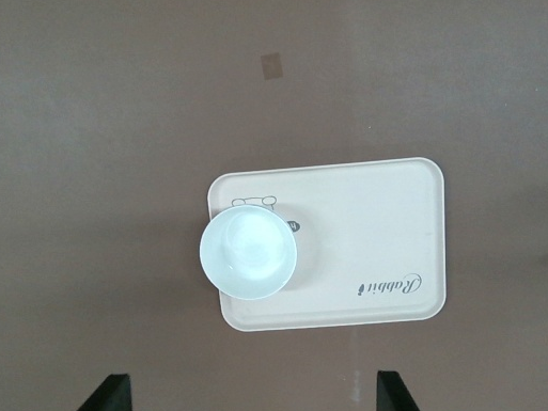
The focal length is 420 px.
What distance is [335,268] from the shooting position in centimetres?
55.7

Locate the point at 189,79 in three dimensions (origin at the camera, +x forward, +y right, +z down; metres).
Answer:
(0.535, -0.107, -0.160)

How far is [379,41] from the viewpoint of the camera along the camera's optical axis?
0.514m

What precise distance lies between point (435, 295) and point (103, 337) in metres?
0.474

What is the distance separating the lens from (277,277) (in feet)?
1.735

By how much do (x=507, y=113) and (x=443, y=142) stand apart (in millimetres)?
85

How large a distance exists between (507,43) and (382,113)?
0.170 m

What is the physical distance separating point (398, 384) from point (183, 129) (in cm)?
46.8

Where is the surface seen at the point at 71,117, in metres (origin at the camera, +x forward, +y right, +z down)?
(0.551, -0.267, -0.115)

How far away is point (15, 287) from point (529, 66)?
29.43 inches

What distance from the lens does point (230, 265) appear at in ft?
1.789

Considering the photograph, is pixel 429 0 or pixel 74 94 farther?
pixel 74 94

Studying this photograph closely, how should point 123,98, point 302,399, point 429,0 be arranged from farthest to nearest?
point 302,399 → point 123,98 → point 429,0

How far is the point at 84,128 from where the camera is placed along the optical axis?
552mm

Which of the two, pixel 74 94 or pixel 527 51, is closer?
pixel 527 51

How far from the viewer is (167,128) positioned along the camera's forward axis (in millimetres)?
545

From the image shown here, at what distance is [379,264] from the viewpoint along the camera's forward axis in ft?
1.810

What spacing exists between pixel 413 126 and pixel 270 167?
0.189m

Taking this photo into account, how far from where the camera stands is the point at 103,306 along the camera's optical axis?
587 millimetres

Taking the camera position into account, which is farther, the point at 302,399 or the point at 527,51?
the point at 302,399

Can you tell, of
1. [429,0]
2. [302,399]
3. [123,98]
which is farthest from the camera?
[302,399]

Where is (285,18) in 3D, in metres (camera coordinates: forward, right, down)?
(0.517, 0.015, -0.229)

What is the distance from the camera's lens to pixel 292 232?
1.815ft
